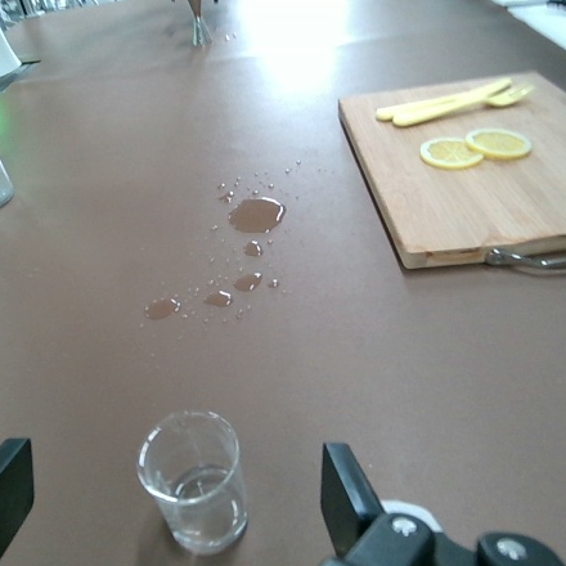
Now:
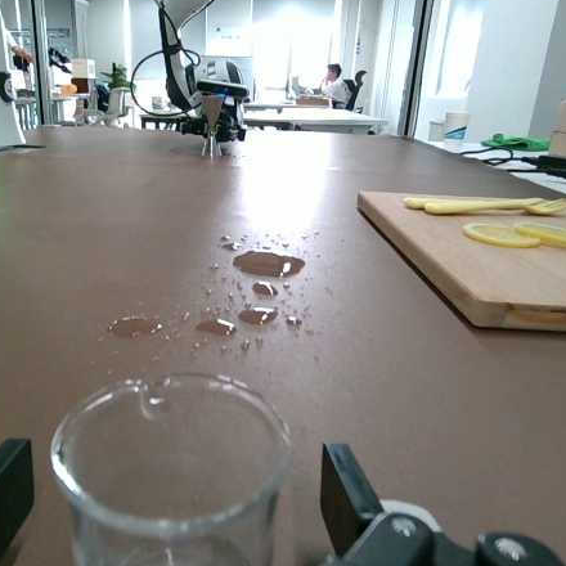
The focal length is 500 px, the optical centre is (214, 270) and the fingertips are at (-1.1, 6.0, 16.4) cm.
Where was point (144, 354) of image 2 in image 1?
[172, 334]
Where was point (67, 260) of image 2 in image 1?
[101, 240]
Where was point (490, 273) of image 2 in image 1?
[426, 212]
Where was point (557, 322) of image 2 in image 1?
[465, 258]
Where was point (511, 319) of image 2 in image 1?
[431, 262]
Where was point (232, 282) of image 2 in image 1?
[228, 245]
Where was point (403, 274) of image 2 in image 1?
[365, 210]
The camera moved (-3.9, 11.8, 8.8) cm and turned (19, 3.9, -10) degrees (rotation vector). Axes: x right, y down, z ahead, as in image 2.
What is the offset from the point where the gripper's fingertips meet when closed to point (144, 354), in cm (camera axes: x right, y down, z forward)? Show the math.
In image 1: (172, 334)
Lens distortion: small
Without the rotation = (172, 334) rotated by (-19, -3.9, 10) degrees = (104, 505)
Parallax in y = 505 − 354 = 151 px
Pixels from centre = 505 − 270 = 235 px
Depth = (focal length × move down − pixels from centre × move ahead) / parallax = (500 × 11.8 − 235 × 8.8) / 151 = (5900 − 2068) / 151 = 3832 / 151 = 25.4 cm
Right of the camera = (x − centre x) × depth / focal length = (144 − 214) × 25.4 / 500 = -3.6 cm
Down from the camera = (y − centre y) × depth / focal length = (354 − 270) × 25.4 / 500 = 4.3 cm
From the fingertips = (right, down, depth) − fingertips = (-3.6, 4.3, 25.4) − (-1.1, 6.0, 16.4) = (-2.5, -1.7, 9.0) cm
Is that point where the fingertips would close? no
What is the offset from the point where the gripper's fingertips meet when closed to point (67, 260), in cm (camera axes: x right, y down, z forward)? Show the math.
In image 1: (101, 240)
Lens distortion: small
Without the rotation = (101, 240) rotated by (-19, -3.9, 10) degrees = (53, 386)
Parallax in y = 386 − 260 = 126 px
Pixels from centre = 386 − 270 = 116 px
Depth = (focal length × move down − pixels from centre × move ahead) / parallax = (500 × 11.8 − 116 × 8.8) / 126 = (5900 − 1020.8) / 126 = 4879.2 / 126 = 38.7 cm
Right of the camera = (x − centre x) × depth / focal length = (67 − 214) × 38.7 / 500 = -11.4 cm
Down from the camera = (y − centre y) × depth / focal length = (260 − 270) × 38.7 / 500 = -0.8 cm
From the fingertips = (right, down, depth) − fingertips = (-11.4, -0.8, 38.7) − (-1.1, 6.0, 16.4) = (-10.3, -6.8, 22.3) cm
Is that point where the fingertips would close? no
